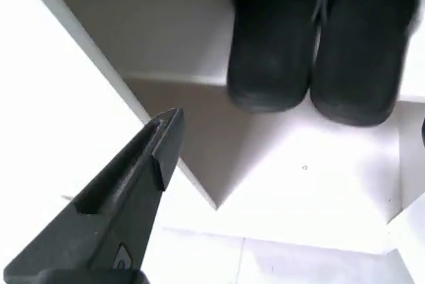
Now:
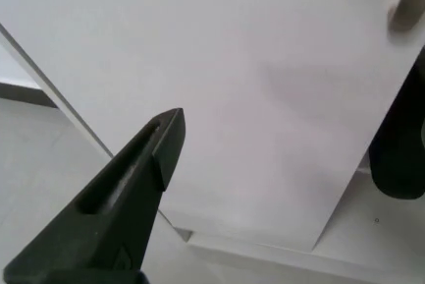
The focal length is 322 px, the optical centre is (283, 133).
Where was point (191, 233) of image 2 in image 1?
hidden
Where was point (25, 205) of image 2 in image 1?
out of view
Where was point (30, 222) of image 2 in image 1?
out of view
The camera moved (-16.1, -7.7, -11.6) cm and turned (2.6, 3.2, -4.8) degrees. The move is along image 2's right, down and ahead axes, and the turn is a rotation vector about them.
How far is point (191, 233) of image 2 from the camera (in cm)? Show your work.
Match in image 1: hidden, so can't triangulate
Depth ≈ 59.8 cm
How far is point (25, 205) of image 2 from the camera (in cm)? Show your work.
Match in image 1: out of view, so can't triangulate
Depth ≈ 66.0 cm
